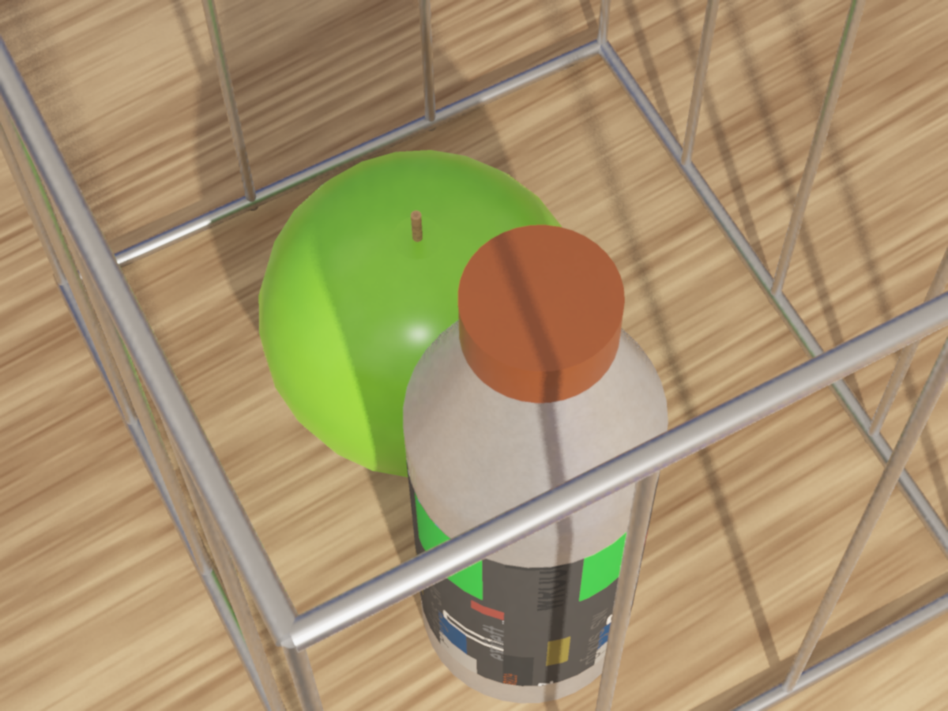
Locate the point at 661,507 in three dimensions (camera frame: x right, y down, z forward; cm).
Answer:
(5.0, 4.0, 49.0)

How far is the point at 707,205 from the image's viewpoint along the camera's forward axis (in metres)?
0.526

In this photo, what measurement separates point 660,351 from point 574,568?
5.47 inches

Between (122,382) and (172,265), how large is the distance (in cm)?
5.8

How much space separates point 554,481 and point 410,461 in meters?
0.036

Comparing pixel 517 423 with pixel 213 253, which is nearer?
pixel 517 423

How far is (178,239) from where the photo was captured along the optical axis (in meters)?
0.524

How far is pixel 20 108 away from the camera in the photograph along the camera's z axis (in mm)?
294

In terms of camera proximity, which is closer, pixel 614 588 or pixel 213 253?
pixel 614 588

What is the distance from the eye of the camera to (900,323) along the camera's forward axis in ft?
0.902

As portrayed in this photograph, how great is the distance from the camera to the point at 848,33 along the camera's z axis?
1.331 ft

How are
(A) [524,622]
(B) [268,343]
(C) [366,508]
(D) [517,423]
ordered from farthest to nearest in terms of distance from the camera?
(C) [366,508]
(B) [268,343]
(A) [524,622]
(D) [517,423]

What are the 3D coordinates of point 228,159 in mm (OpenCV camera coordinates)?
(-72, -57, 540)

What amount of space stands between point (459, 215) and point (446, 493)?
0.322ft

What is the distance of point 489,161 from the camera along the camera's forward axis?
539mm

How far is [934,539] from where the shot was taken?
0.482 m

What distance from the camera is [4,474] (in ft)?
1.626
